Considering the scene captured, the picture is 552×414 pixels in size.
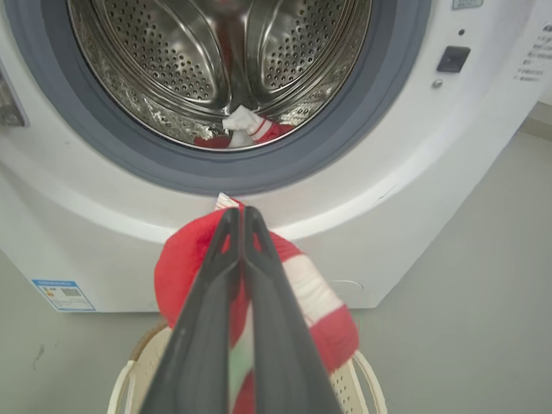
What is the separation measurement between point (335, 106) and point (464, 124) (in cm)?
12.7

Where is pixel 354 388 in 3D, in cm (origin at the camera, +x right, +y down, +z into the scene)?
(10.0, 23.5, 37.9)

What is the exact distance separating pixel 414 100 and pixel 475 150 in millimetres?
91

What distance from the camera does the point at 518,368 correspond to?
54.9 cm

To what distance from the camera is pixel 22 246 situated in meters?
0.340

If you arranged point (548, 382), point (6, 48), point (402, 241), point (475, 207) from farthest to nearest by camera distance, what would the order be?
point (475, 207) > point (548, 382) > point (402, 241) > point (6, 48)

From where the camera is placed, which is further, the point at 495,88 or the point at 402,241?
the point at 402,241

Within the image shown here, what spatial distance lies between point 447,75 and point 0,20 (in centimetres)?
38.1

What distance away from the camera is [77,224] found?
32.1cm

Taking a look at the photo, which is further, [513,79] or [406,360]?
[406,360]

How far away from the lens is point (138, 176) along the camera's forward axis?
30.5 centimetres

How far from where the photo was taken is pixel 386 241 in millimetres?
410

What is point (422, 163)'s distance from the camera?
0.321 meters

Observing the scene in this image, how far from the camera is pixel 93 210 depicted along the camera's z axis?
0.321 metres

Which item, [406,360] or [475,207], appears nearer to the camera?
[406,360]

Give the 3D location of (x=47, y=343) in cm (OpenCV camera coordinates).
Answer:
(-40.9, 24.7, 46.2)

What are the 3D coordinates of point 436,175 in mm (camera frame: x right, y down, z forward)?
(177, -35, 330)

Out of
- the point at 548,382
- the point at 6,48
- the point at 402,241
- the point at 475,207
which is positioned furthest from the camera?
the point at 475,207

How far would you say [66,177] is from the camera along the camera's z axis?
296mm

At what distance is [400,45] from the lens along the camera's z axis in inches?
9.54

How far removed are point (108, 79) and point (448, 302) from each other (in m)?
0.744

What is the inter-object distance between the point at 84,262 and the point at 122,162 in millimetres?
187

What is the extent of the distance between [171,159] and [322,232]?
0.212m
